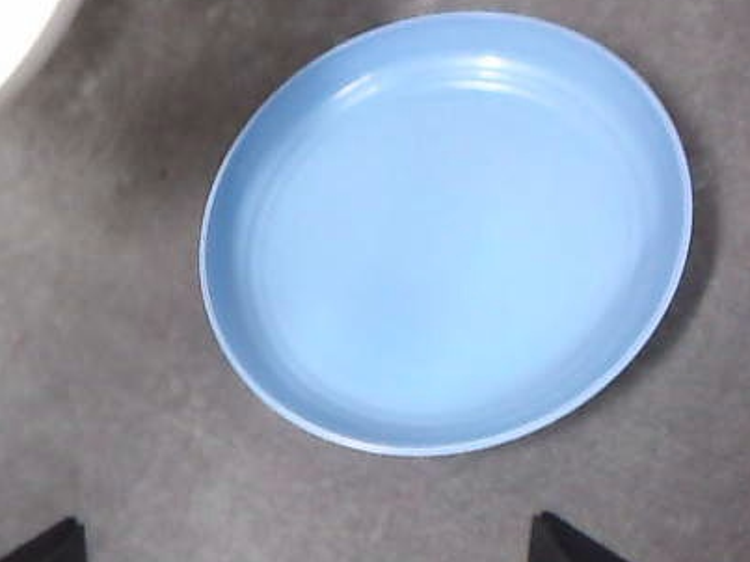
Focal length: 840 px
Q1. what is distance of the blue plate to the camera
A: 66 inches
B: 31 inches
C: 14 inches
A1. C

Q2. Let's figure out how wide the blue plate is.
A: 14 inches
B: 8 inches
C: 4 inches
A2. B

